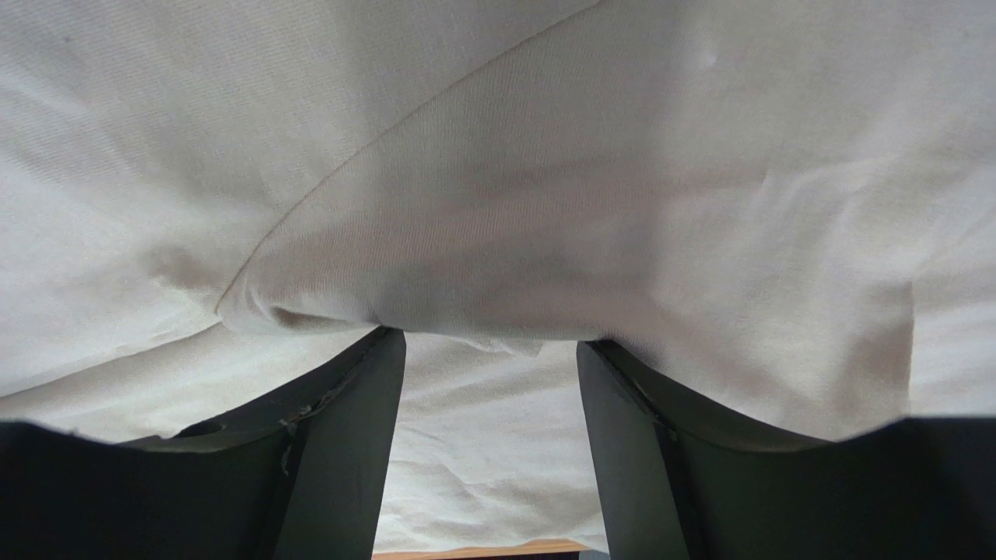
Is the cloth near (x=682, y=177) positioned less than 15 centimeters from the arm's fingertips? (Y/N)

Y

